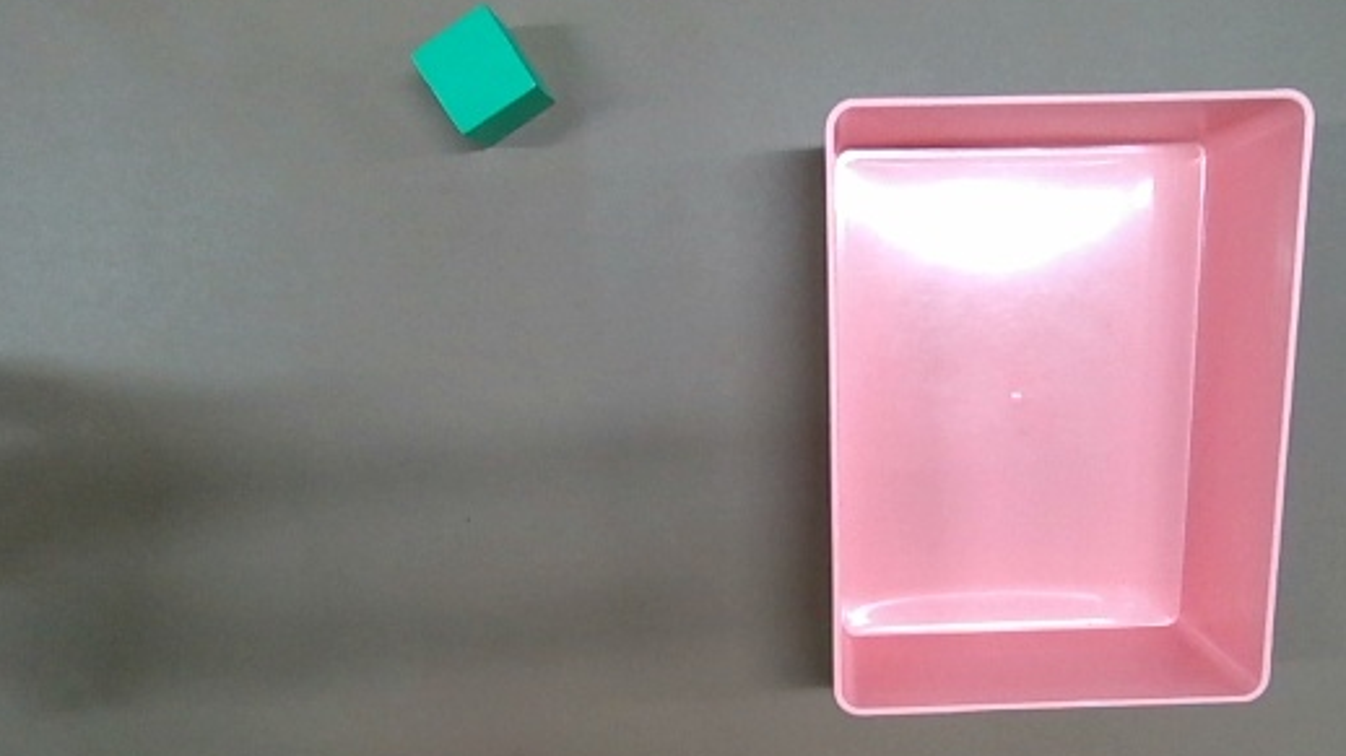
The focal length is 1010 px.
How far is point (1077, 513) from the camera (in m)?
0.635
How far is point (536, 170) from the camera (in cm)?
58.6
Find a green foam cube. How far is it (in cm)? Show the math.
Location: (476, 71)
Edges: (443, 103), (521, 52)
Size in the image = sqrt((521 - 443)^2 + (103 - 52)^2) = 93 px
Physical size ≈ 5.0 cm
Depth = focal length * physical size / size in the image = 1010 * 5.0 / 93 = 54.3 cm
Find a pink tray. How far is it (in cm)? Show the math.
Location: (1066, 274)
Edges: (1069, 97), (1076, 702)
Size in the image = sqrt((1076 - 1069)^2 + (702 - 97)^2) = 605 px
Physical size ≈ 32.6 cm
Depth = focal length * physical size / size in the image = 1010 * 32.6 / 605 = 54.4 cm
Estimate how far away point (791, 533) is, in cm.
63.7
